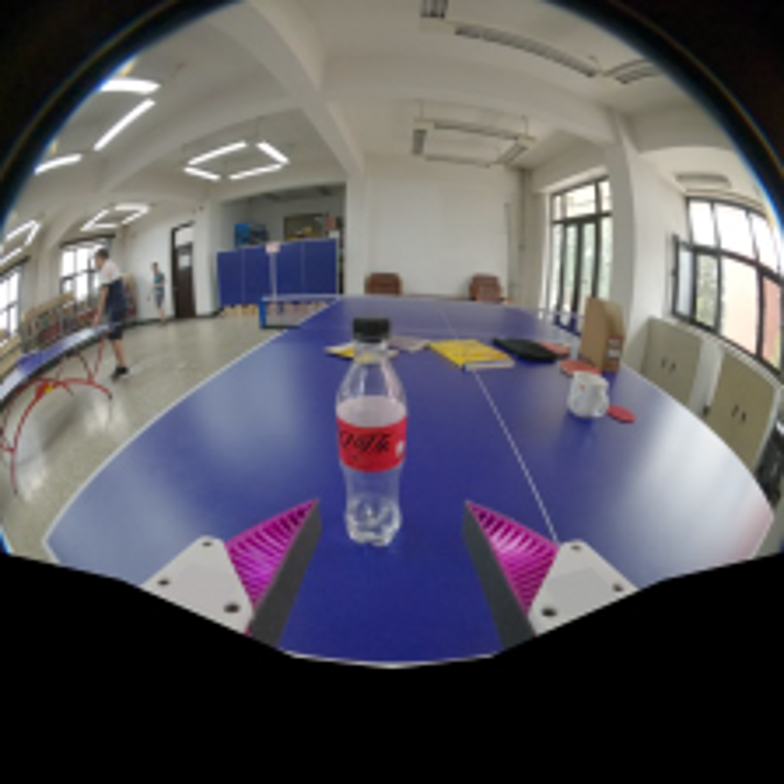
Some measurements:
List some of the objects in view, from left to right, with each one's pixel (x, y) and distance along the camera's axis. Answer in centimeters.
blue folding partition: [299, 267], 606.5 cm
yellow book: [344, 351], 98.7 cm
clear plastic bottle: [369, 400], 24.7 cm
brown armchair: [379, 281], 591.2 cm
yellow book: [474, 355], 97.5 cm
brown armchair: [484, 288], 585.9 cm
black pouch: [523, 348], 109.1 cm
white mug: [589, 393], 57.0 cm
brown cardboard box: [603, 337], 92.2 cm

